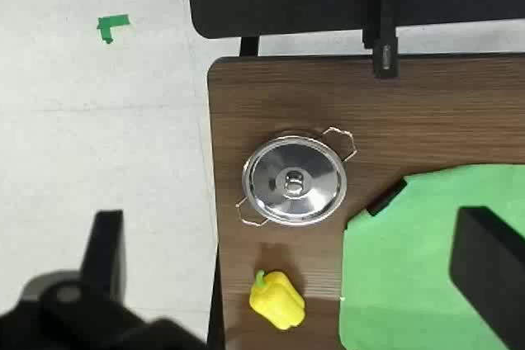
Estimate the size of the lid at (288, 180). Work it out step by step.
True size: about 10.4 cm
Edges: (242, 180), (346, 180)
Apparent size = 346 - 242 = 104 px
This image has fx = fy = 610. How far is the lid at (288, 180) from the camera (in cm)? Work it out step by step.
Depth = focal length * true size / apparent size = 610 * 10.4 / 104 = 61.0 cm
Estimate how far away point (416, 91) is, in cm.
56.2
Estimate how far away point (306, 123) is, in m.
0.603
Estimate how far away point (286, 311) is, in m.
0.664
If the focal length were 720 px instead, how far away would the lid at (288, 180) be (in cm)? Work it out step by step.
Depth = focal length * true size / apparent size = 720 * 10.4 / 104 = 72.0 cm
